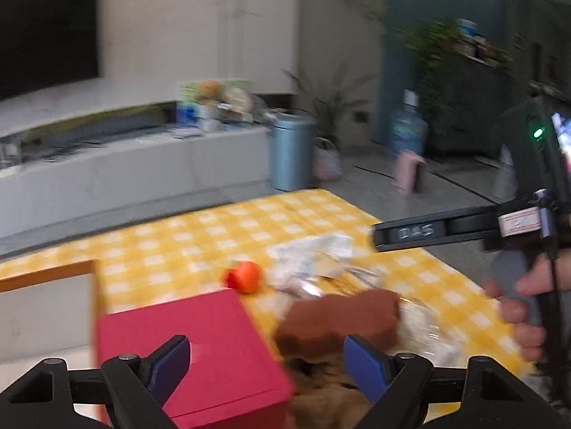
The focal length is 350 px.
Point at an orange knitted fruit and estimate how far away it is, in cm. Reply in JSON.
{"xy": [242, 275], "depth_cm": 44.3}
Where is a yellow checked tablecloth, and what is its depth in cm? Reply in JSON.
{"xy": [191, 237], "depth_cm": 58.4}
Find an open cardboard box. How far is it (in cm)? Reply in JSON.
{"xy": [12, 319], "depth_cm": 30.2}
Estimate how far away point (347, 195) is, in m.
1.845
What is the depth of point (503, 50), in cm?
243.6
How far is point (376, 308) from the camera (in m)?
0.291
